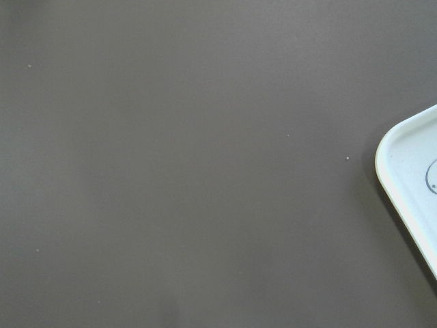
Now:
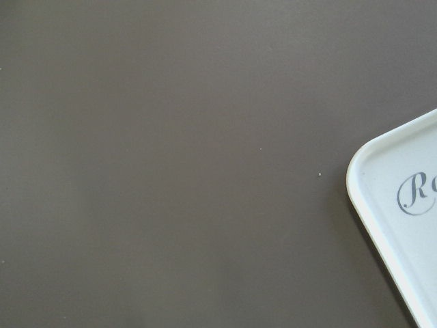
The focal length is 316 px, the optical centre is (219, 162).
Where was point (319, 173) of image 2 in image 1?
[347, 157]
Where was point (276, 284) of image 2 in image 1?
[307, 265]
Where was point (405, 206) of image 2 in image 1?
[433, 186]
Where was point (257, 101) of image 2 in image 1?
[283, 89]
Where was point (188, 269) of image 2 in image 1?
[219, 253]
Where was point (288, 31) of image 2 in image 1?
[313, 21]
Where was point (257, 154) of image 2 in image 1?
[285, 140]
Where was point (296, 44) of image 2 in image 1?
[321, 32]
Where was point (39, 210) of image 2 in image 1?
[72, 200]
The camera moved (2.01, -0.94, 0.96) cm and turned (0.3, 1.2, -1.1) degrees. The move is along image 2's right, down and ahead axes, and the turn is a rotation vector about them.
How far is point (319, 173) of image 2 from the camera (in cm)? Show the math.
Match in image 1: (347, 157)
Lens distortion: small
Without the rotation = (347, 157) rotated by (-0.3, -1.2, 1.1) degrees = (339, 161)
Parallax in x = 339 - 319 = 20 px
Pixels from centre = 339 - 219 = 120 px
Depth = (focal length * move right - pixels from centre * move ahead) / parallax = (316 * 2.01 - 120 * 0.96) / 20 = (635.16 - 115.2) / 20 = 519.96 / 20 = 26.0 cm
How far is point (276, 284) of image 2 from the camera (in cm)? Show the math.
Match in image 1: (307, 265)
Lens distortion: small
Without the rotation = (307, 265) rotated by (-0.3, -1.2, 1.1) degrees = (298, 268)
Parallax in x = 298 - 276 = 22 px
Pixels from centre = 298 - 219 = 79 px
Depth = (focal length * move right - pixels from centre * move ahead) / parallax = (316 * 2.01 - 79 * 0.96) / 22 = (635.16 - 75.84) / 22 = 559.32 / 22 = 25.4 cm
